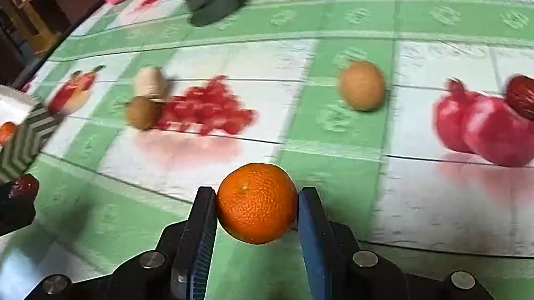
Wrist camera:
Suppose a laser rangefinder on the camera measures both. Which reflection returns sooner, the orange seen at (258, 198) or the tan round fruit seen at (361, 81)?
The orange.
Which direction, right or left, should a viewer glance to move from the tan round fruit seen at (361, 81) over to the orange seen at (258, 198) in this picture?
Left.
Moving rightward in the image from the tan round fruit seen at (361, 81), is the gripper heading toward or away from the orange seen at (258, 198)?
Away from.
A robot reported the orange seen at (258, 198) as the more distant object compared with the tan round fruit seen at (361, 81). Was that report accurate?
No.
If paint floods the photo upward from the bottom, does the orange seen at (258, 198) stay clear of it longer than the tan round fruit seen at (361, 81)?
No.
